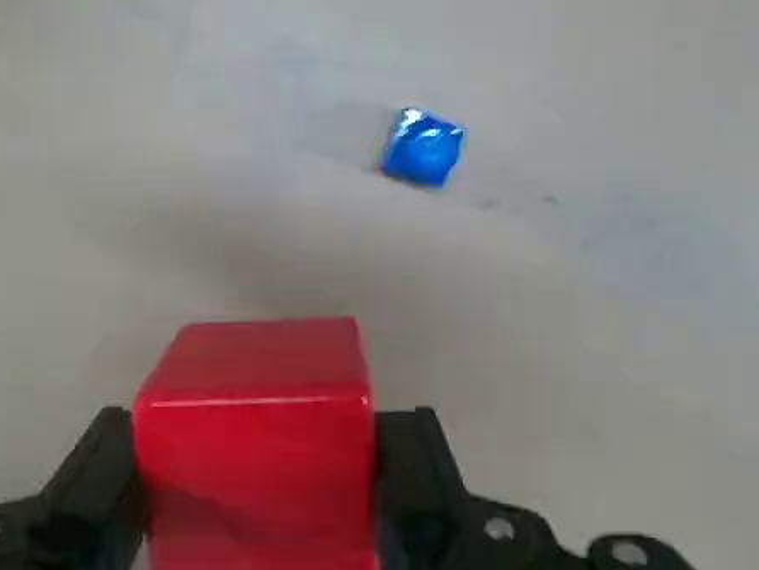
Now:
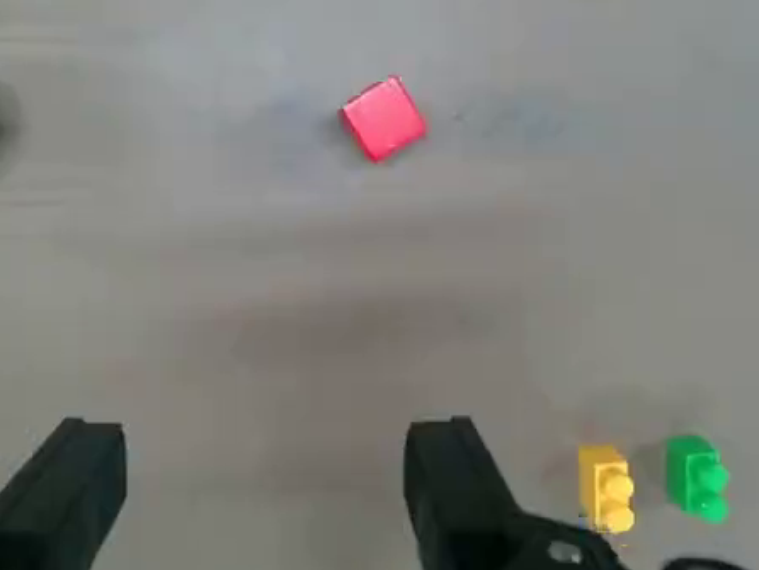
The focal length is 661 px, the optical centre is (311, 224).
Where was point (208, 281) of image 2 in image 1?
[48, 293]
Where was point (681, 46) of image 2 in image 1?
out of view
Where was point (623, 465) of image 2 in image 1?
out of view
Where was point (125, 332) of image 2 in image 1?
out of view
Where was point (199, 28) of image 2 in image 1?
out of view
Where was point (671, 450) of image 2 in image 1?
out of view
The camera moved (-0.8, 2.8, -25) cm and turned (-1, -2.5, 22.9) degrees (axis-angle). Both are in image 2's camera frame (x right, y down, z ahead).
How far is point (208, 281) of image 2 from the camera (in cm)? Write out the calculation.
In image 1: (48, 293)
Lens distortion: small
Without the rotation = (48, 293) rotated by (1, 2.5, -22.9) degrees = (125, 370)
Parallax in y = 370 - 281 = 89 px
Pixels from centre = 370 - 224 = 146 px
Depth = (focal length · move down - pixels from centre · move ahead) / parallax = (661 · 2.8 - 146 · (-25)) / 89 = (1850.8 - (-3650)) / 89 = 5500.8 / 89 = 61.8 cm
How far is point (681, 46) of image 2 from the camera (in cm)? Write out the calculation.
In image 1: out of view, so can't triangulate
Depth ≈ 58.6 cm
